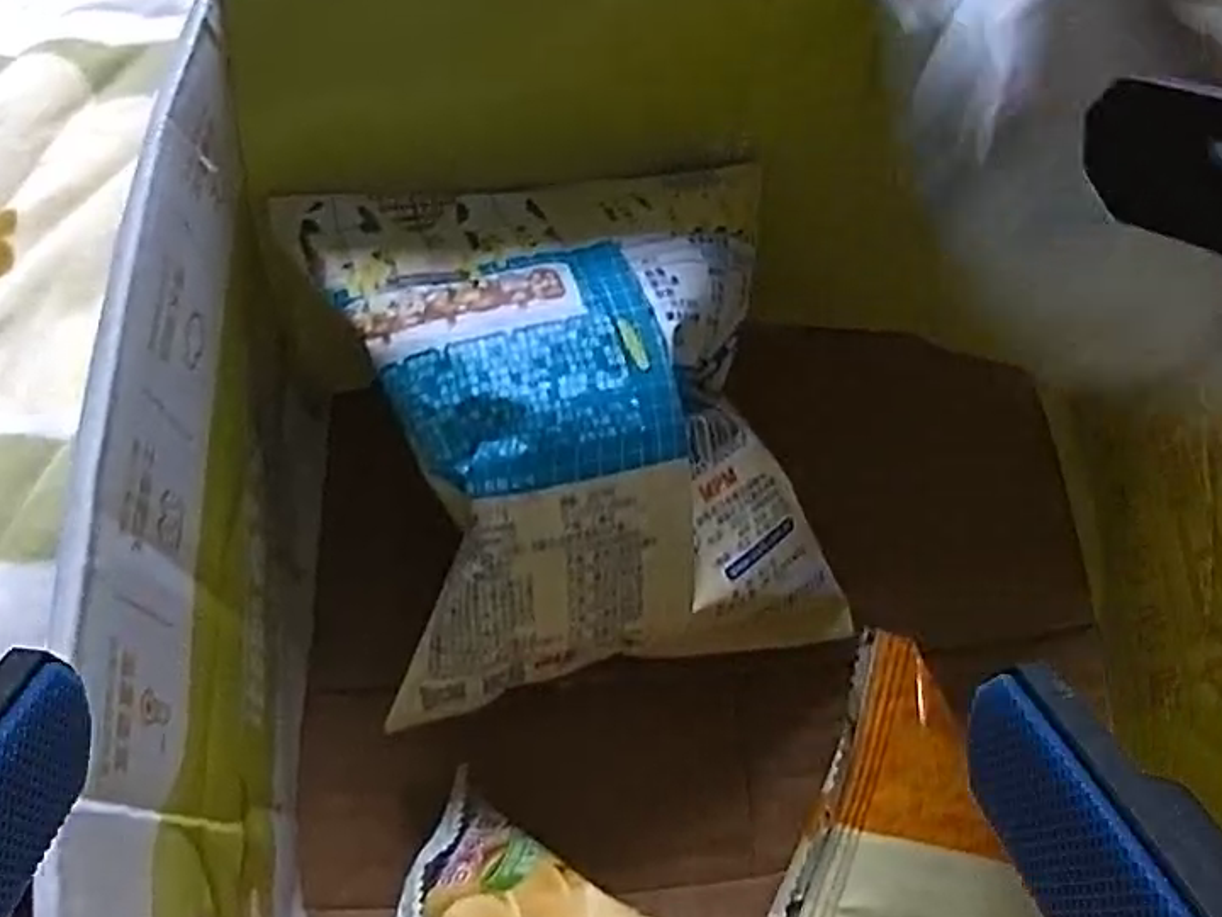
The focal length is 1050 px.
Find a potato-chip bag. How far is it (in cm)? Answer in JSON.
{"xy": [547, 343], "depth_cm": 20.8}
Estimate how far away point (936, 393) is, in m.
0.307
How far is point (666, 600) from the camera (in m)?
0.222
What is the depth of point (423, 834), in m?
0.240
